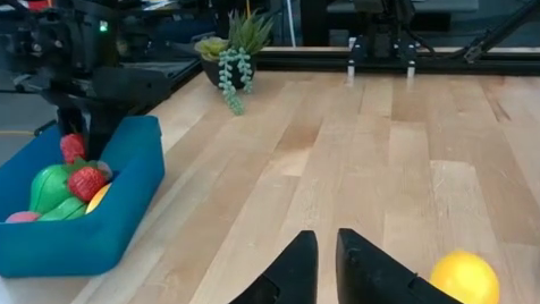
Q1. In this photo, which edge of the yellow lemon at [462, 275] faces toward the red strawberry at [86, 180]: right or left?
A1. left

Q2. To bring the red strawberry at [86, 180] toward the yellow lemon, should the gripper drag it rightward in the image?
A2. yes

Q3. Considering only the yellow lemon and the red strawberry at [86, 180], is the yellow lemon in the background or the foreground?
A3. the foreground

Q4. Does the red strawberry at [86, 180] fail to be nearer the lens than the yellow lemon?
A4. yes

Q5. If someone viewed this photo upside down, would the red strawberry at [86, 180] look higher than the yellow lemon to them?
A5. no

